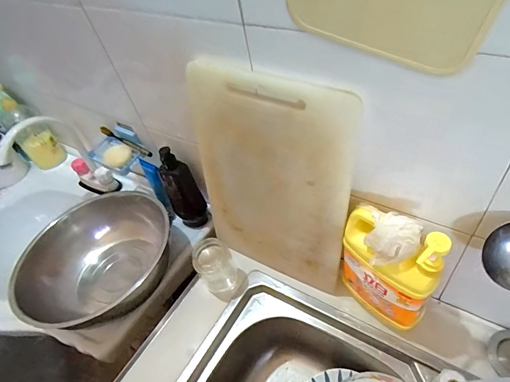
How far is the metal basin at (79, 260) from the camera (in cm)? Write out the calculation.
Edge pixels: (9, 305), (170, 225)
Physical size: about 38.4 cm
Size in the image = sqrt((170 - 9)^2 + (305 - 225)^2) = 180 px
Focal length: about 330 px
Distance from the camera = focal length * physical size / size in the image = 330 * 38.4 / 180 = 70.4 cm
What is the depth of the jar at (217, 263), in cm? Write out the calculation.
Edge pixels: (201, 240), (235, 291)
Physical size: about 12.1 cm
Size in the image = sqrt((235 - 201)^2 + (291 - 240)^2) = 61 px
Distance from the camera = focal length * physical size / size in the image = 330 * 12.1 / 61 = 65.5 cm
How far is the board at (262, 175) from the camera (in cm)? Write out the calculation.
Edge pixels: (196, 58), (330, 291)
Physical size: about 45.1 cm
Size in the image = sqrt((330 - 196)^2 + (291 - 58)^2) = 269 px
Distance from the camera = focal length * physical size / size in the image = 330 * 45.1 / 269 = 55.3 cm
